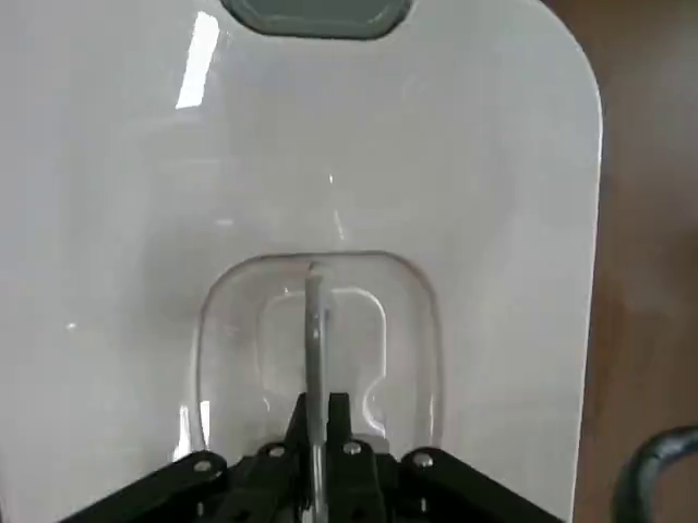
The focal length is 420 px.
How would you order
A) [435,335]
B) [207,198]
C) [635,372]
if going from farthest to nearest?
[635,372] > [435,335] > [207,198]

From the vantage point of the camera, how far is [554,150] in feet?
0.529

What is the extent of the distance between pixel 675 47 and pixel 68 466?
560 mm

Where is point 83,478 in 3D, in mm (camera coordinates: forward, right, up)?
(146, -93, -75)

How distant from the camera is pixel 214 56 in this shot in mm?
136

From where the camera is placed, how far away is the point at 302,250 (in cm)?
15.2

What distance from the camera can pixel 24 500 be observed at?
0.141 metres

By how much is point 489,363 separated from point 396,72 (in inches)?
4.56

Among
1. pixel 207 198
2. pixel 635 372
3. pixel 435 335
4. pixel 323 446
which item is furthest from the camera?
pixel 635 372

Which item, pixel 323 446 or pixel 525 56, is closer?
pixel 323 446

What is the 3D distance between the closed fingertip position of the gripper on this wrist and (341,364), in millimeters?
18

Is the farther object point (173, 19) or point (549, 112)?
point (549, 112)

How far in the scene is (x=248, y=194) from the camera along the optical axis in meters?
0.146

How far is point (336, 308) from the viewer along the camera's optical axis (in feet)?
0.525

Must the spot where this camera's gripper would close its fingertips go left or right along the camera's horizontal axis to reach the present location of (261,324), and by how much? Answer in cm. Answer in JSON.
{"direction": "left", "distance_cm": 2.5}

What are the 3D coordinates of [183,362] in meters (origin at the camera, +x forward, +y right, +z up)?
(0.153, -0.061, -0.036)

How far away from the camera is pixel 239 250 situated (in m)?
0.149

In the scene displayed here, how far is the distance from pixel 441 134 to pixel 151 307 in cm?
12.1

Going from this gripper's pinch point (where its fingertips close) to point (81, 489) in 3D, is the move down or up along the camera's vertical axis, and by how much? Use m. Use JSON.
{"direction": "down", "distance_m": 0.024}

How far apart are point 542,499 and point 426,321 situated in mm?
97

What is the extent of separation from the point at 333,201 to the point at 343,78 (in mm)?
42

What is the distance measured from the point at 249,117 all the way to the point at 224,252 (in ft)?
0.154

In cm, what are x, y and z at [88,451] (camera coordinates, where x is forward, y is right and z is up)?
(14.6, -9.1, -6.6)

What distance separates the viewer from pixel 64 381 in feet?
0.465

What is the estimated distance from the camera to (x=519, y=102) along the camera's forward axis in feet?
0.512

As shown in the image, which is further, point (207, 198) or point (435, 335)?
point (435, 335)

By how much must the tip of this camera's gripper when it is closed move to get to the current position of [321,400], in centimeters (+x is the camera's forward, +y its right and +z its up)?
(-1.2, -0.1, 0.8)
